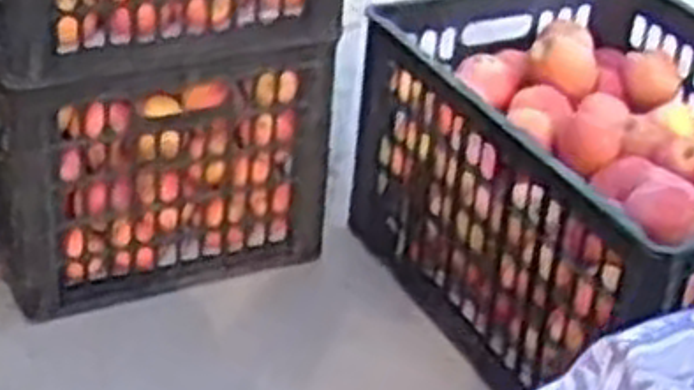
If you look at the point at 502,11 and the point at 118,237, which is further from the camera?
the point at 502,11

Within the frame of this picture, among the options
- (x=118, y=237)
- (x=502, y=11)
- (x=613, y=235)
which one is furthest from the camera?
(x=502, y=11)

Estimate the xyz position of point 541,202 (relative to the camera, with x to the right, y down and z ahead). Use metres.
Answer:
(0.172, 0.006, 1.144)

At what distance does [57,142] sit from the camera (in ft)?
3.988

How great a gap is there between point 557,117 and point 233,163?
33.3 cm

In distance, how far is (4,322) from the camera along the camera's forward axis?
4.152ft

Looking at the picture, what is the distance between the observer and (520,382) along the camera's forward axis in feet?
4.042

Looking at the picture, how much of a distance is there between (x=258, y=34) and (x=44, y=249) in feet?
1.000

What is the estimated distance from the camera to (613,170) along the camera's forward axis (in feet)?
3.990

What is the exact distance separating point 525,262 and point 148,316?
40.6cm

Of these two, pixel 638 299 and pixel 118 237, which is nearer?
pixel 638 299

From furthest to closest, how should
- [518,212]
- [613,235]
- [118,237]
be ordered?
[118,237] → [518,212] → [613,235]

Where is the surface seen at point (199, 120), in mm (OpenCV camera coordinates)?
(-148, -74, 1269)

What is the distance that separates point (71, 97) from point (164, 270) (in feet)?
0.833

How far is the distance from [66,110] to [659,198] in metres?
0.545

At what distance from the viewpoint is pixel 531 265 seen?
1167 millimetres

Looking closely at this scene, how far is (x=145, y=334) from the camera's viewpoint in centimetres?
130.5

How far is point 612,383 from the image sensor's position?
0.389 m

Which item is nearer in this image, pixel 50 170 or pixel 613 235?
pixel 613 235

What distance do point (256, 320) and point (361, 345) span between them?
4.62 inches

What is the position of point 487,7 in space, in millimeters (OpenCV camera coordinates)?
(156, -210, 1438)

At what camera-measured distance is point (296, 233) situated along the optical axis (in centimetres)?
140.4

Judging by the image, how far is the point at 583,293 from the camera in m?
1.098
